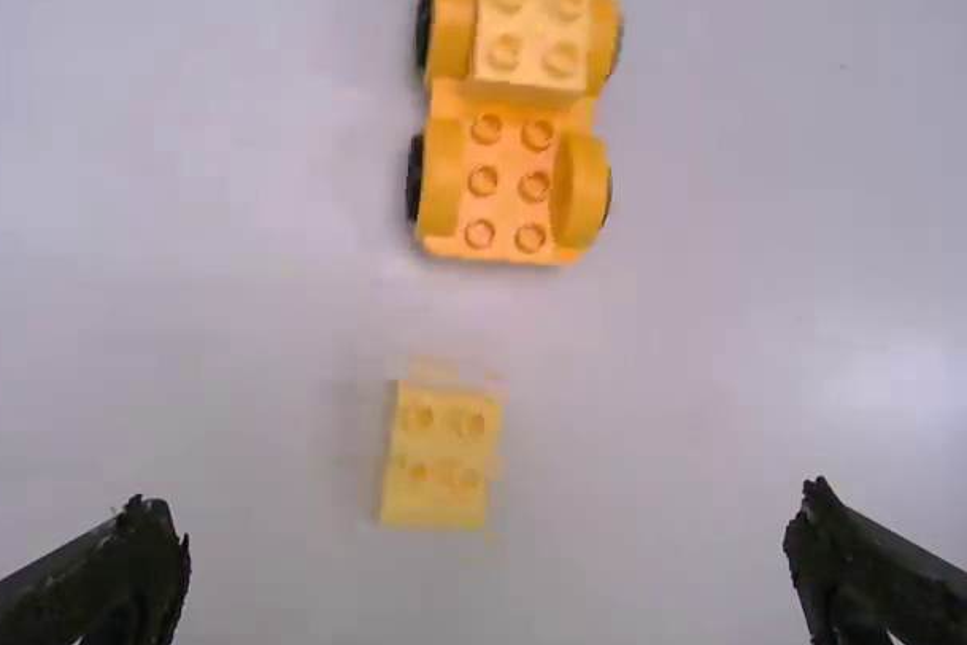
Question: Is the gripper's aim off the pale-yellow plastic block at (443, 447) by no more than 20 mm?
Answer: No

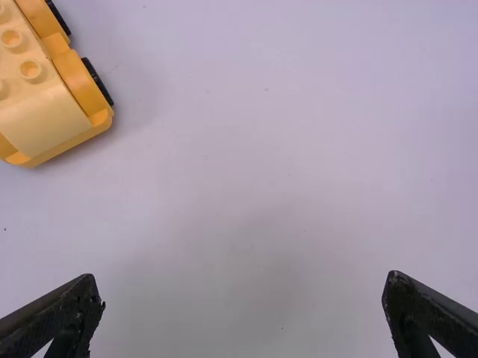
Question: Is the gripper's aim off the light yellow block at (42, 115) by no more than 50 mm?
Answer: No

